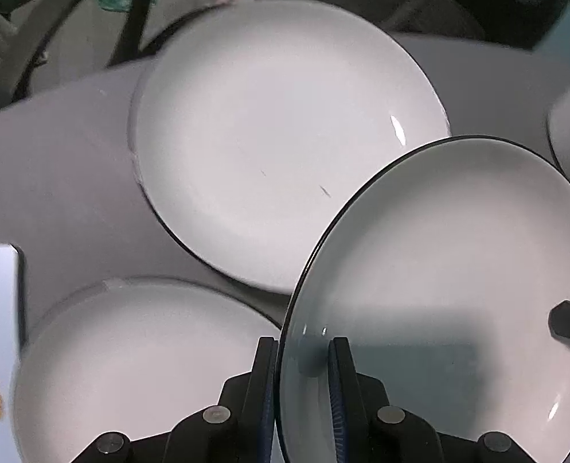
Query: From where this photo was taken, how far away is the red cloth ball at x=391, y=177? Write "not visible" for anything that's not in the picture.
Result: not visible
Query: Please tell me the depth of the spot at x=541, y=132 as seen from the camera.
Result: Roughly 277 millimeters from the viewpoint.
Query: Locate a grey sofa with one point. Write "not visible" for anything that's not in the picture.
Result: not visible
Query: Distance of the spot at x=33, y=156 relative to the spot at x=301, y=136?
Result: Best guess: 179 millimeters.
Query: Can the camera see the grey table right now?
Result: Yes.
